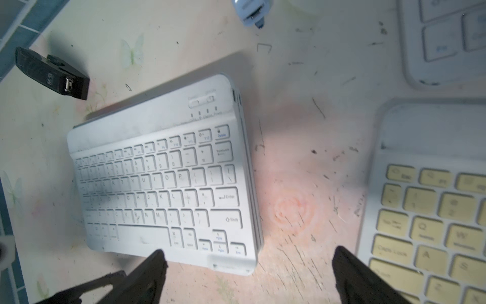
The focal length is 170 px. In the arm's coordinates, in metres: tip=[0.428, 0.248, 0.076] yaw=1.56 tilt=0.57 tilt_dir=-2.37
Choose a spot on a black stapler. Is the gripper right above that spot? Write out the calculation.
Black stapler: at (51, 75)
Going straight down, the gripper lands at: (274, 214)
Error right in the image: about -0.275 m
Error up in the image: about 0.137 m
Image right, in the arm's axes = (cos(yaw), sin(yaw)) = (cos(1.56), sin(1.56)) = (0.011, 1.000)
Image up, in the arm's axes = (-sin(yaw), cos(yaw)) = (-1.000, 0.011)
Move = error right * image right + error up * image up = -0.275 * (0.011, 1.000) + 0.137 * (-1.000, 0.011) = (-0.140, -0.273) m
Goal = tip + move = (0.428, 0.248) + (-0.140, -0.273) = (0.288, -0.025) m
Length of the move = sqrt((-0.140)^2 + (-0.273)^2) = 0.307 m
Lined up (within 0.02 m)? 0.307 >= 0.02, so no
